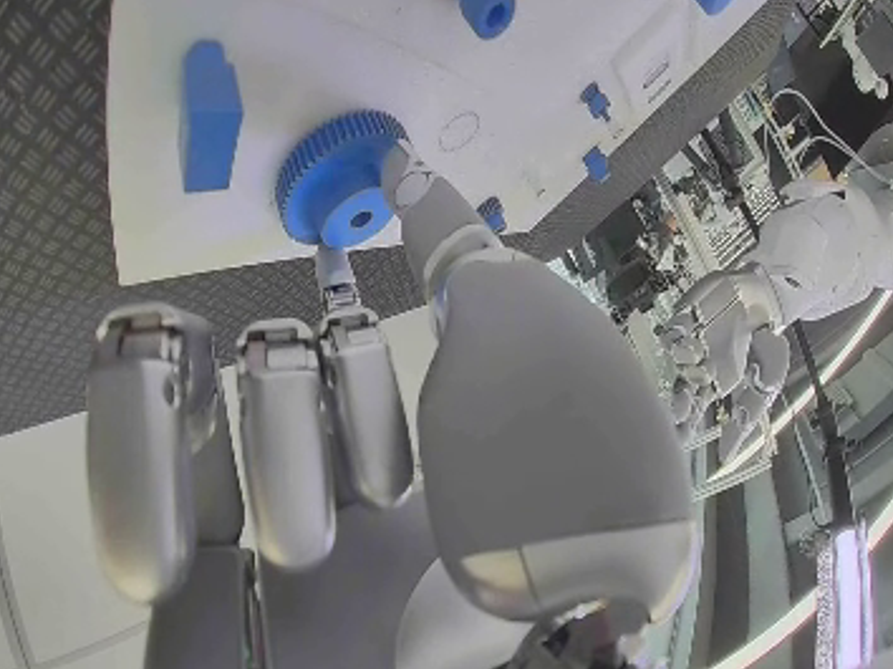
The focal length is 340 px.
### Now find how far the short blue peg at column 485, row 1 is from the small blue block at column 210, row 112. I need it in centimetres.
Best guess: 7 centimetres.

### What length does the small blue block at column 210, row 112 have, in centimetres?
Roughly 3 centimetres.

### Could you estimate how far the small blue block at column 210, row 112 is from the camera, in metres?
The camera is 0.06 metres from the small blue block at column 210, row 112.

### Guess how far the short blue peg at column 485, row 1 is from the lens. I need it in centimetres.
Around 7 centimetres.

